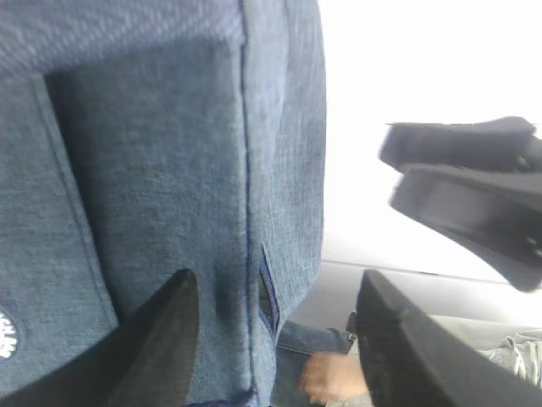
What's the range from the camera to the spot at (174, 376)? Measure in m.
0.095
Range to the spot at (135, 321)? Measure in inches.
3.5
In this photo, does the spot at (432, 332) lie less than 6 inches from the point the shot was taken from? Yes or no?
yes
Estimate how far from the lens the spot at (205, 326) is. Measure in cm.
13.2
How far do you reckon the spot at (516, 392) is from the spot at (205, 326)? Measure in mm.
90
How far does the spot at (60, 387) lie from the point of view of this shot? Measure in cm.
6.6
